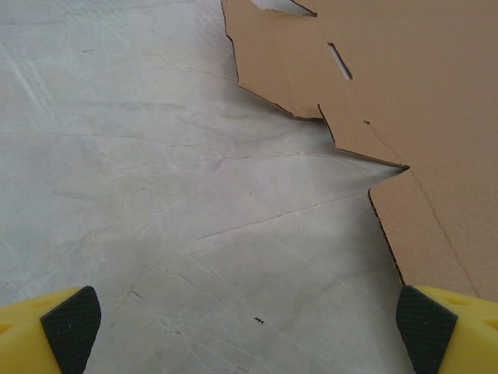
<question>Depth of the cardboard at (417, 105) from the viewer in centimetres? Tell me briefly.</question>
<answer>Around 23.9 centimetres.</answer>
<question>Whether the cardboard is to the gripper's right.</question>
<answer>Yes</answer>
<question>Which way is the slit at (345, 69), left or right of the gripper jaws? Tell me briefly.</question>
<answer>Right, judging by the image.</answer>
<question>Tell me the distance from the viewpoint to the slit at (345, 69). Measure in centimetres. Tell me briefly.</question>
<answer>It's 26.8 centimetres away.</answer>
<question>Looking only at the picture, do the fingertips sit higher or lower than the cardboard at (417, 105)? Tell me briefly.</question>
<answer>The fingertips are lower in the picture.</answer>
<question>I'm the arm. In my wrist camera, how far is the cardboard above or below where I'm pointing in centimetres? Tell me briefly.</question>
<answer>Should be 2.6 centimetres up.</answer>
